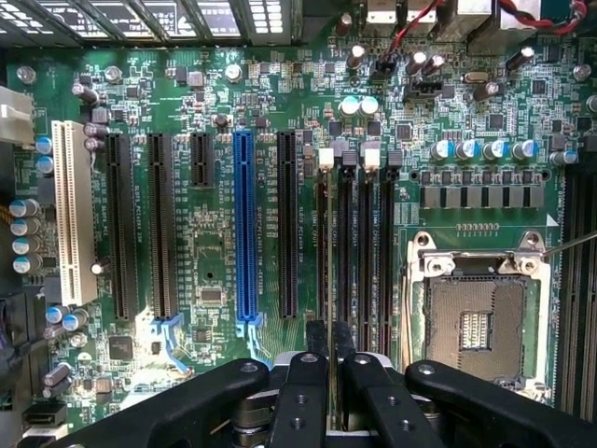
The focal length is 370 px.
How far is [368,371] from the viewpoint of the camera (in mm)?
102

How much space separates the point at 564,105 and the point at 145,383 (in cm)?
25.3

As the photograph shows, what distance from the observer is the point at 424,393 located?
0.315 ft

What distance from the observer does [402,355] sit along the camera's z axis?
0.19 m

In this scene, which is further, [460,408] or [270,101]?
[270,101]

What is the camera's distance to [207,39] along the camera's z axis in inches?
6.71

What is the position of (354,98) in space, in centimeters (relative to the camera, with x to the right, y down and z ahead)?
(2.7, -6.1, 17.3)

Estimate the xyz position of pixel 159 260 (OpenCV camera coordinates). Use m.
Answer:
(-0.067, 0.016, 0.177)

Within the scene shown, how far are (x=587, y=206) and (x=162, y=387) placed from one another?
23.3cm

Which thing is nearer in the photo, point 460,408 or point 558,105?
point 460,408

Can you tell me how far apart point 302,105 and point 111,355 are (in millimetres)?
158

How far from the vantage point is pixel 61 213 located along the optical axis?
0.17 m

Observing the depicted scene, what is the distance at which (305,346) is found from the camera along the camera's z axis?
0.609 feet

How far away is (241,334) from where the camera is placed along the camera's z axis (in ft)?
0.57

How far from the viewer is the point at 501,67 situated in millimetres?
177

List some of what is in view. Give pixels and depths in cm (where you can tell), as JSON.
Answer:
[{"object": "empty processor socket", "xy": [476, 323], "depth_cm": 18.6}, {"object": "ram", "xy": [330, 377]}]

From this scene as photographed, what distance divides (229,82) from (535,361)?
210 mm
